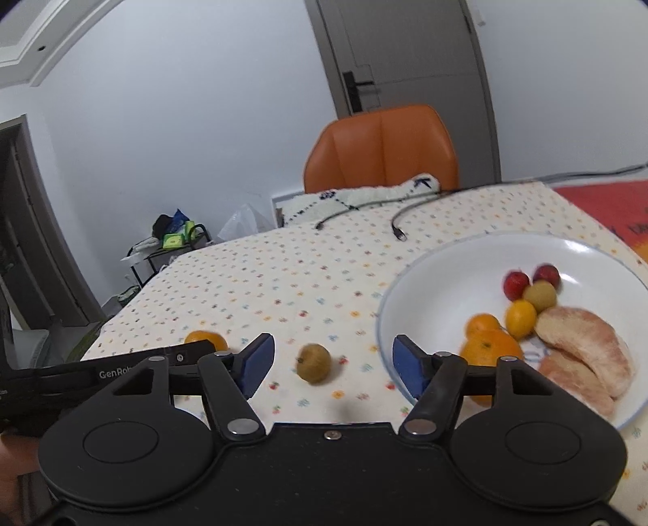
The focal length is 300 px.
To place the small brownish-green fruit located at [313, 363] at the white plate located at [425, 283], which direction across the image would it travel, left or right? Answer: right
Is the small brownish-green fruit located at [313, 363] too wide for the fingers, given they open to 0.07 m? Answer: no
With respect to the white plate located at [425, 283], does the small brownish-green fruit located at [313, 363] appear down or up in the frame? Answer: down
